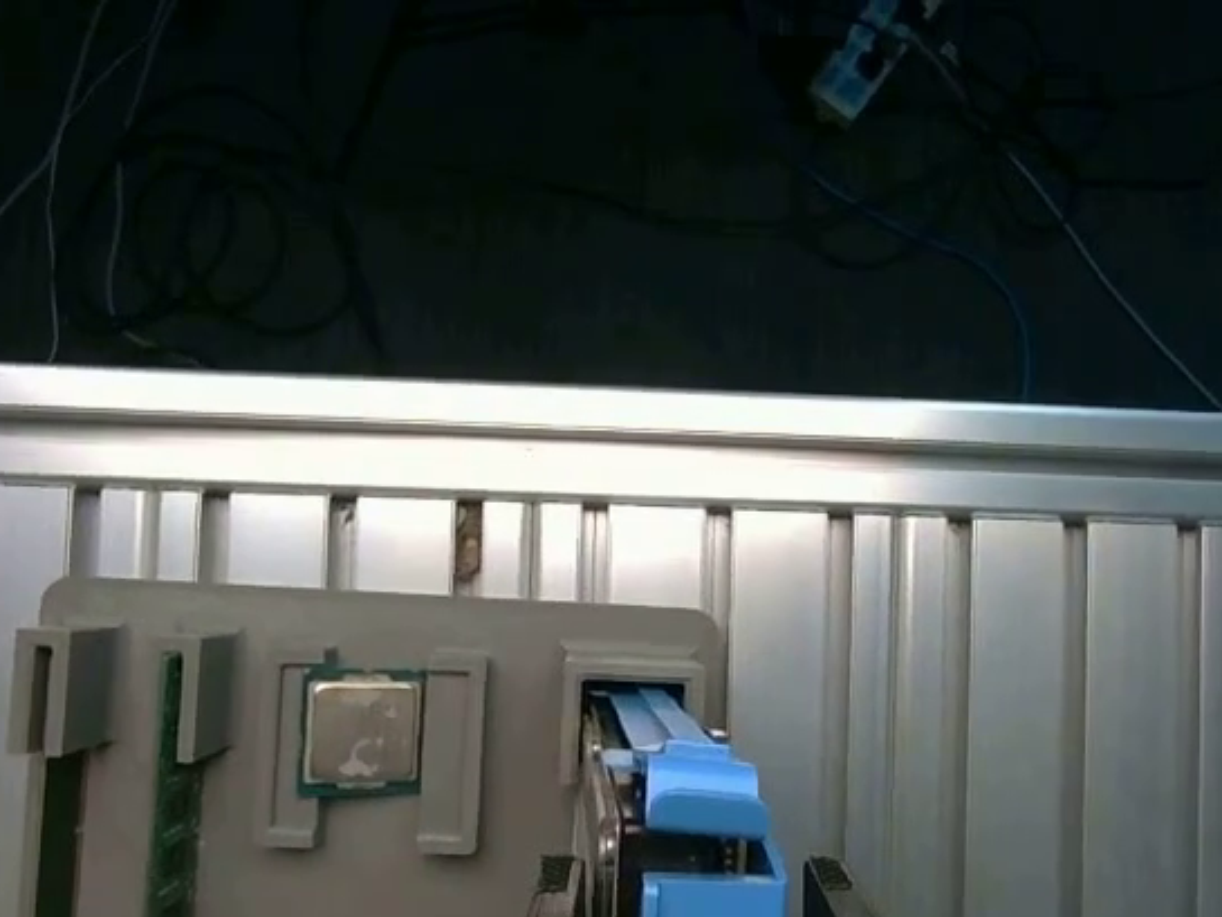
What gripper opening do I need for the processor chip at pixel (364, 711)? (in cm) ~3.4 cm
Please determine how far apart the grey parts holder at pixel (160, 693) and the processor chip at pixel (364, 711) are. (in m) ~0.055 m
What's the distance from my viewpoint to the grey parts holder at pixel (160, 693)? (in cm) ~24.5 cm
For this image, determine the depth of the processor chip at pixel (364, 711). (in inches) ~10.2 in
